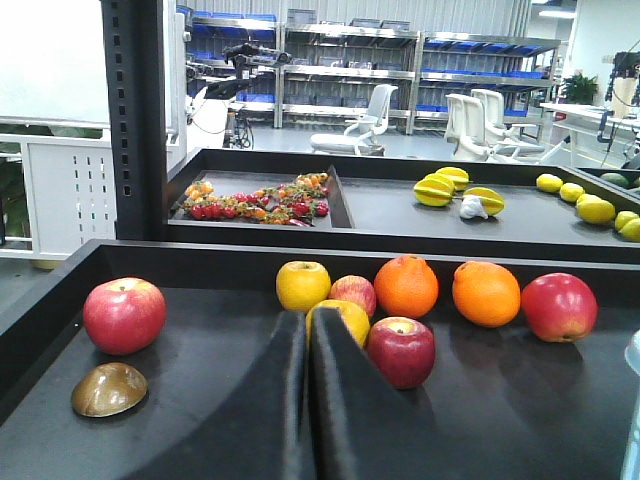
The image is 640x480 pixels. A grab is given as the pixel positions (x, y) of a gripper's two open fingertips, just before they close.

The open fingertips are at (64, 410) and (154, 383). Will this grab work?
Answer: Yes

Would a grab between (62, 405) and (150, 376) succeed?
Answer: Yes

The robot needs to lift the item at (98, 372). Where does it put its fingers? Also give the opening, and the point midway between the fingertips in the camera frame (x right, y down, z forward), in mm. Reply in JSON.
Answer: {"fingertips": [[64, 405], [154, 386]], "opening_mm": 85, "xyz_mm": [-202, 183, 514]}

